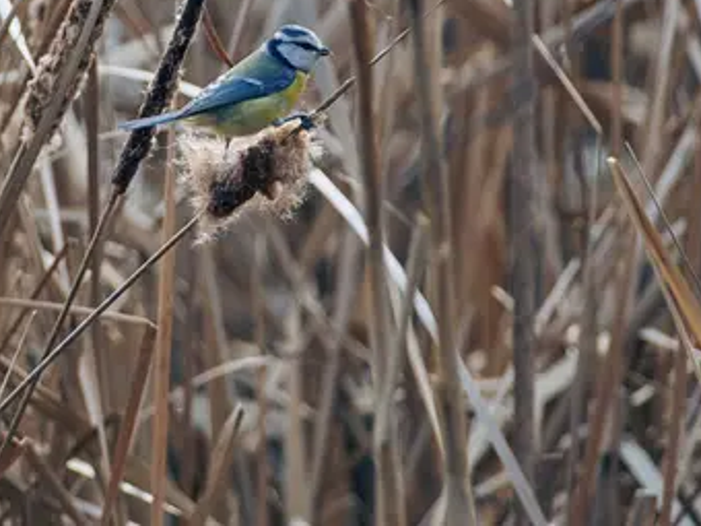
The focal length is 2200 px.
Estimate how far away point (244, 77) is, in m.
1.280
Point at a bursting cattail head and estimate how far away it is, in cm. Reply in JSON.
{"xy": [73, 31], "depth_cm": 116.7}
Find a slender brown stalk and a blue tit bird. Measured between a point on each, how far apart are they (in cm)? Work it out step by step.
Slender brown stalk: pixel (522, 215), depth ≈ 136.5 cm
Blue tit bird: pixel (250, 87), depth ≈ 127.6 cm
Difference across the image ≈ 18.7 cm
Depth difference = 136.5 - 127.6 = 8.9 cm
Total distance = √(difference across the image² + depth difference²) = √(18.7² + 8.9²) = 20.7 cm
